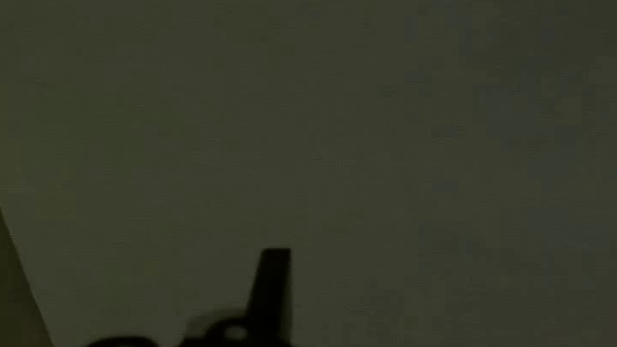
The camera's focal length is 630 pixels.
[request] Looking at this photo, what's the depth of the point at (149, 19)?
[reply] 26.2 cm
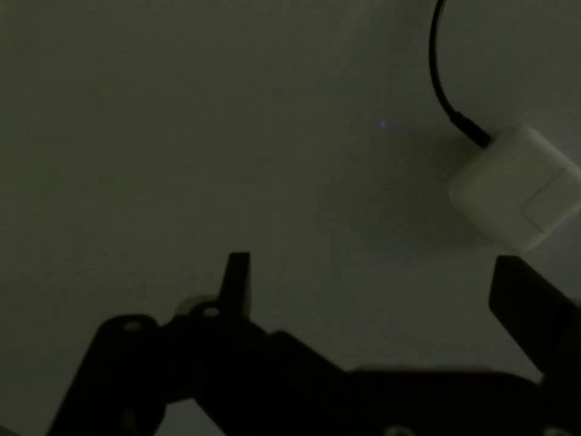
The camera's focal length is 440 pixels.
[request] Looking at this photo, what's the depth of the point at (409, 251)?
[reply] 24.4 cm
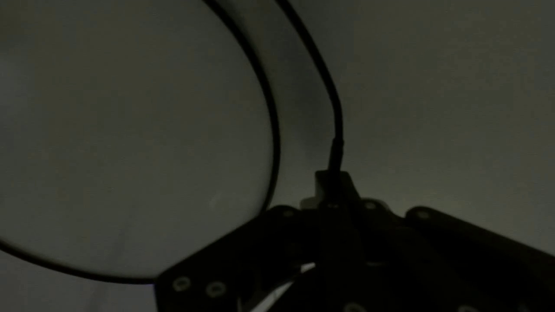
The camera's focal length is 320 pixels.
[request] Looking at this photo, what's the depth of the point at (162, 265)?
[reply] 22.6 cm
